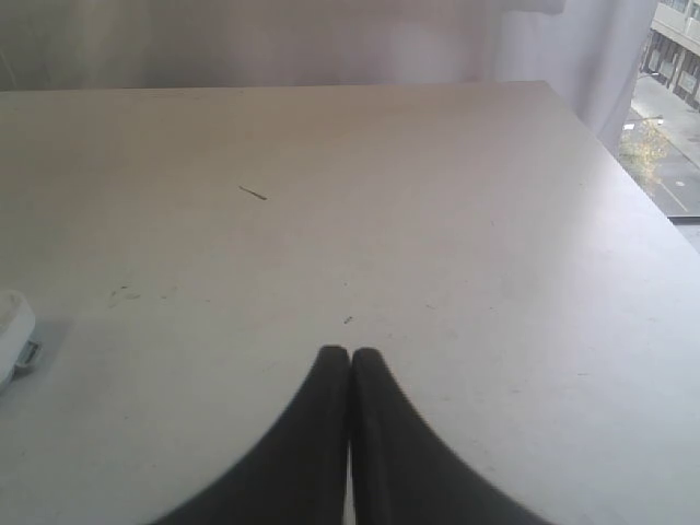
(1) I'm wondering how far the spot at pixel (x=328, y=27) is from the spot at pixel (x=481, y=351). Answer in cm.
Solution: 46.3
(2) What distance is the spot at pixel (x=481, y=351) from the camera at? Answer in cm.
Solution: 31.0
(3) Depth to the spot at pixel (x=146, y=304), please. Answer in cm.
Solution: 35.2
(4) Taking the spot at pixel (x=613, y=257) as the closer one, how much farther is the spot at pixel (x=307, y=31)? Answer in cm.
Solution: 26.4
